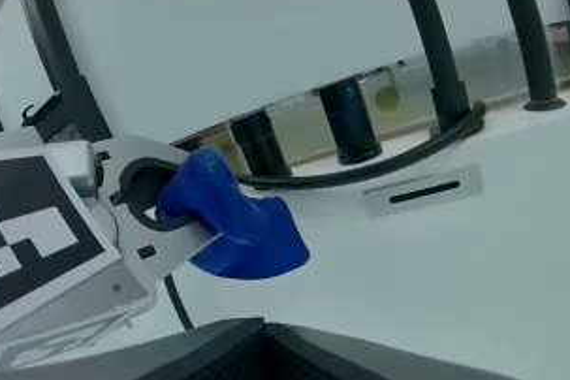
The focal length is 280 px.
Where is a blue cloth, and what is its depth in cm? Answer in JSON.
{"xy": [234, 222], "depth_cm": 18.1}
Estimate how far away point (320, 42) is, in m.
0.688
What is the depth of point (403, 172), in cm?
24.9
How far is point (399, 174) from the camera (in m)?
0.251
